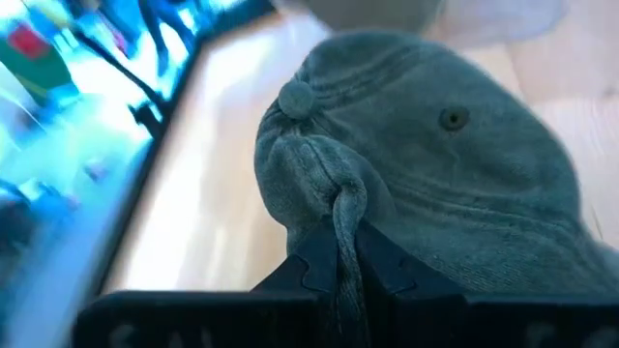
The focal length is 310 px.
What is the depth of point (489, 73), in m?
0.259
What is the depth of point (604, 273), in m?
0.116
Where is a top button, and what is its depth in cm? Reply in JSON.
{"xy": [295, 97], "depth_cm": 12.6}
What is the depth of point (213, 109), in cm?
44.1
